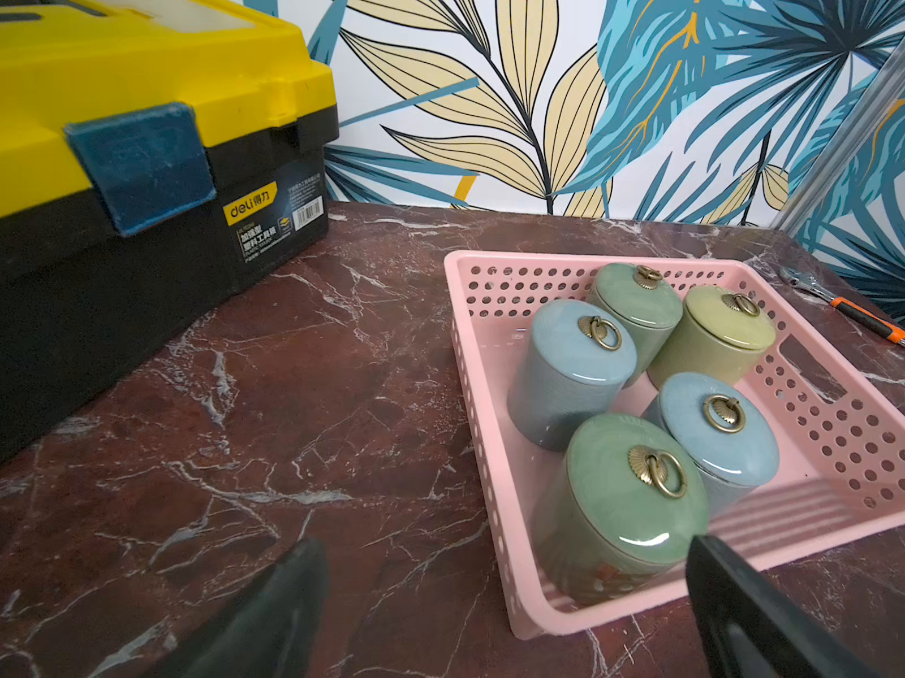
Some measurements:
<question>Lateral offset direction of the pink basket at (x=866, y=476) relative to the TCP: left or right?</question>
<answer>right</answer>
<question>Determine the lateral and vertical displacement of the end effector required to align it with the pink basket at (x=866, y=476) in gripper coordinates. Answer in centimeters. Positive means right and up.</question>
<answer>[30.2, -15.3]</answer>
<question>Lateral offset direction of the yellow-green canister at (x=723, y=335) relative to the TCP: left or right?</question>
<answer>right</answer>
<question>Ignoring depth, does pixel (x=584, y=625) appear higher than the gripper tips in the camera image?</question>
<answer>no</answer>
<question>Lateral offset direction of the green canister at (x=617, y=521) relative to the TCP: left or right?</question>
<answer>right</answer>
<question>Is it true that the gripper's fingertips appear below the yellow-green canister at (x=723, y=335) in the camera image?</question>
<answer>yes</answer>
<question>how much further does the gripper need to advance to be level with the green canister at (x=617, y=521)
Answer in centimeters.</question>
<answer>6.6</answer>
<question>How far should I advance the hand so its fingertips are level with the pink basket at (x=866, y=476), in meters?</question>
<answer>0.172</answer>
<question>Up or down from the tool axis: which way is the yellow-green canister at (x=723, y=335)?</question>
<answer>down</answer>
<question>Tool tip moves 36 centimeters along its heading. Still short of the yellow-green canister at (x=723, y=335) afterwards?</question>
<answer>no</answer>
